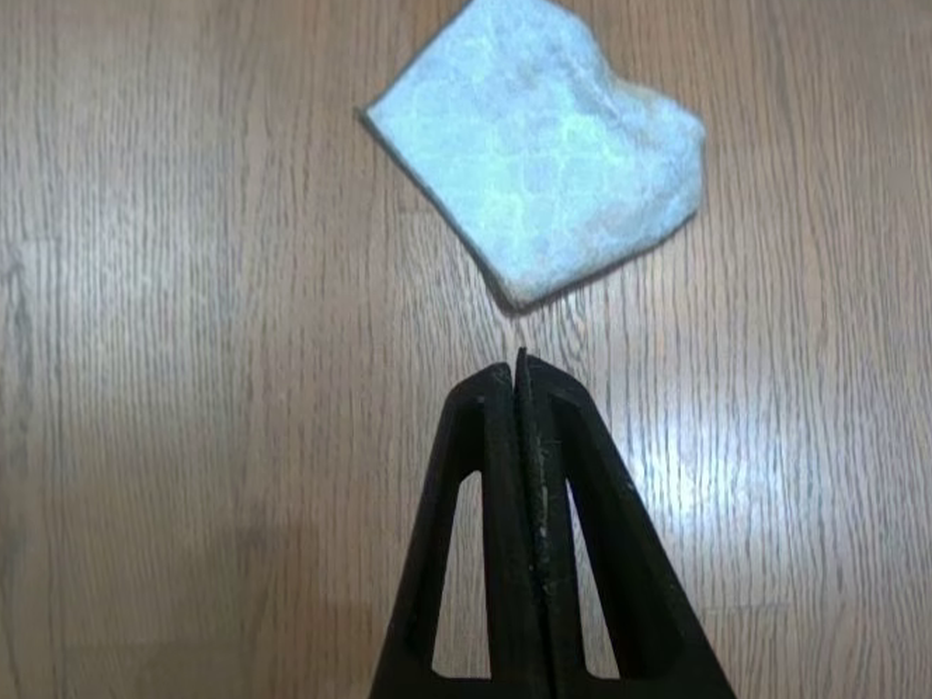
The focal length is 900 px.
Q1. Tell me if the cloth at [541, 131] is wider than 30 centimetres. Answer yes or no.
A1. no

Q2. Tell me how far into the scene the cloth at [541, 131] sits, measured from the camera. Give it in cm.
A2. 63.6 centimetres

